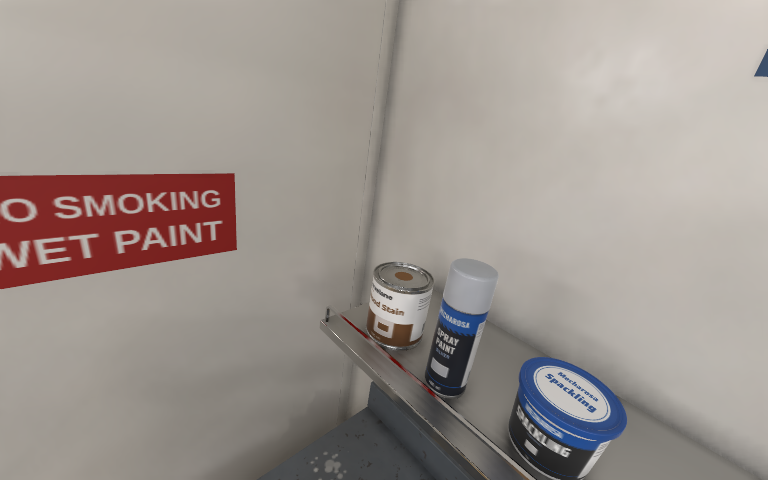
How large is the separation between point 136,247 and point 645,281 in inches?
32.03

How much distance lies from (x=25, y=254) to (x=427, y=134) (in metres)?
0.71

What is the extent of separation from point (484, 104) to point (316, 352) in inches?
30.97

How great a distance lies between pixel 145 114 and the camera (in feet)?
1.60

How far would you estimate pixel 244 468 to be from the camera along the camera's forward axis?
2.985 ft

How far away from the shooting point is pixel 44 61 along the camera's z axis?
0.40m

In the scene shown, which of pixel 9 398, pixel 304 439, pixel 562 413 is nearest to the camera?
pixel 562 413

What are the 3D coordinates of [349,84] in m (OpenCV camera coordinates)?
(-0.077, -0.345, 0.707)

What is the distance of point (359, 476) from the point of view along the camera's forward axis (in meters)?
0.82

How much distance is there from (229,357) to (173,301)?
209 mm

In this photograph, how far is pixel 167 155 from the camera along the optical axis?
0.53 meters

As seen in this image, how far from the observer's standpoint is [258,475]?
96.2cm

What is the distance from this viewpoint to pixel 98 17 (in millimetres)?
421

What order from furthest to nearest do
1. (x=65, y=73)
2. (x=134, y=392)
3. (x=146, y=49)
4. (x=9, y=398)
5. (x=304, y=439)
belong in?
1. (x=304, y=439)
2. (x=134, y=392)
3. (x=9, y=398)
4. (x=146, y=49)
5. (x=65, y=73)

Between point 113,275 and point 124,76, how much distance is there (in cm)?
31.5

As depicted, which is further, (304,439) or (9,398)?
(304,439)

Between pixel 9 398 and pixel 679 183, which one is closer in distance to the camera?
pixel 679 183

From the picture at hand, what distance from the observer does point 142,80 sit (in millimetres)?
472

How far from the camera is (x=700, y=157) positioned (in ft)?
1.35

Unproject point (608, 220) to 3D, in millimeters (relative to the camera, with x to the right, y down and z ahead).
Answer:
(349, -30, 495)

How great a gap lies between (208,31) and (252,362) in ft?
2.30

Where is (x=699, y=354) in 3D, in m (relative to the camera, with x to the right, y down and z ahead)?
(0.438, 0.159, 0.442)

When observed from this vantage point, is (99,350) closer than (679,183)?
No
